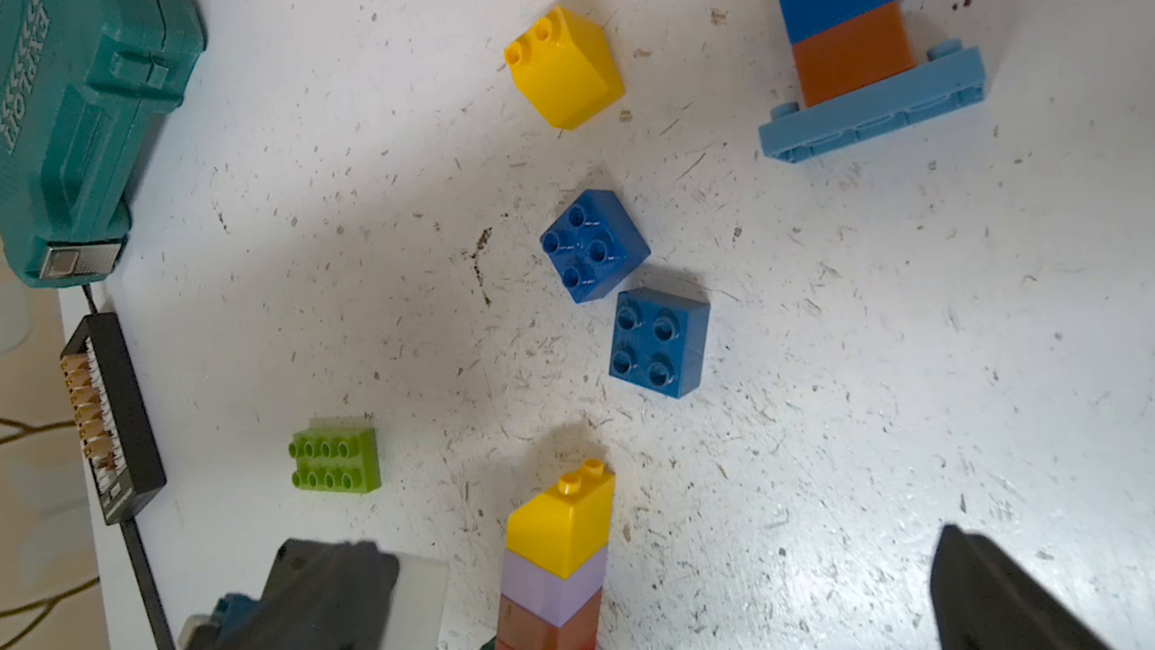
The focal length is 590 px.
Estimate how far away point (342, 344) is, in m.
0.344
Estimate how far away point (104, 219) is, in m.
0.446
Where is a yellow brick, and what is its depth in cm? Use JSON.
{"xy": [565, 68], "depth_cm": 23.5}
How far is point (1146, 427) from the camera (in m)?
0.171
